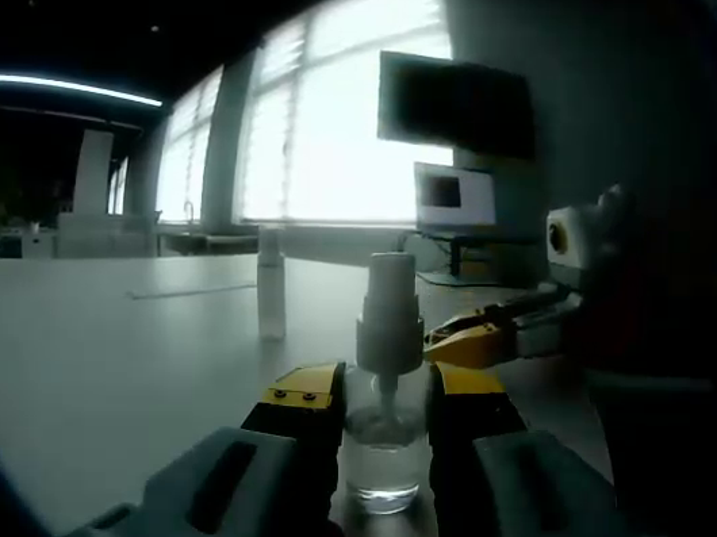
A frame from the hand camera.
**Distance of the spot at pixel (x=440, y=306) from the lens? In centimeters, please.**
47.0 centimeters

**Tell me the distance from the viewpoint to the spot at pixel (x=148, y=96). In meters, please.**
2.429 meters

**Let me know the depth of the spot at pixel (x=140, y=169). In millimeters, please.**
3478 millimeters

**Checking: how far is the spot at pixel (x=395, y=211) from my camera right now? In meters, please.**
1.365 meters

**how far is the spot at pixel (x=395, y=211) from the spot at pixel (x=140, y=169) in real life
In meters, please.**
4.474 meters

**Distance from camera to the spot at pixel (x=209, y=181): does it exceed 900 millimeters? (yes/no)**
yes

